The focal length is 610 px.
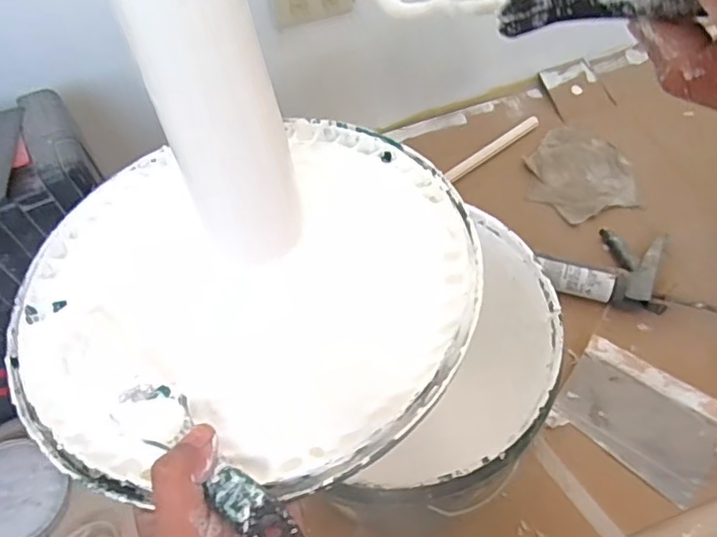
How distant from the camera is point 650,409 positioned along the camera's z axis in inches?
31.67

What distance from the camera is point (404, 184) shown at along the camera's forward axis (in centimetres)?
43.9

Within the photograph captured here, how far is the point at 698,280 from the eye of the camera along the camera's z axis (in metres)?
0.99

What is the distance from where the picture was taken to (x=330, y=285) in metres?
0.41

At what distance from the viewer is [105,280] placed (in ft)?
1.39

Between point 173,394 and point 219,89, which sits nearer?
point 219,89

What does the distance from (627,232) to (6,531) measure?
1.02 metres

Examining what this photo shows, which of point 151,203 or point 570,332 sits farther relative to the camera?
point 570,332

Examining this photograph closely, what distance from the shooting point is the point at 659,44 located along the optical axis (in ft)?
0.73

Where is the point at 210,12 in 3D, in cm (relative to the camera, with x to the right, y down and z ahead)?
(-6.9, -11.8, 28.9)

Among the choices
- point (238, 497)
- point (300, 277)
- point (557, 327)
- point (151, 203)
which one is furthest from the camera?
point (557, 327)

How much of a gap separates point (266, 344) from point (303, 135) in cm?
19.1

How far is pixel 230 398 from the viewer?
346mm

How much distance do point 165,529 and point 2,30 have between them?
2.931 feet

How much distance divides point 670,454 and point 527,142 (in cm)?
61.3

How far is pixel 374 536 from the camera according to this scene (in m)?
0.76

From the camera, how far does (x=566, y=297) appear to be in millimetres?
908

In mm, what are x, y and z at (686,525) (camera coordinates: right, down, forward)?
(416, 326, 738)

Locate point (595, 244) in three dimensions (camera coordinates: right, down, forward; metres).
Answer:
(0.393, -0.039, 0.988)

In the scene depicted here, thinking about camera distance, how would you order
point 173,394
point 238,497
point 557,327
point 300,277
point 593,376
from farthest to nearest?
point 593,376, point 557,327, point 300,277, point 173,394, point 238,497

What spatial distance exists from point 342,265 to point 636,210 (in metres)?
0.76

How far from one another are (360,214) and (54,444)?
0.784ft

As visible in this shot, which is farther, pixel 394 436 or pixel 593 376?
pixel 593 376
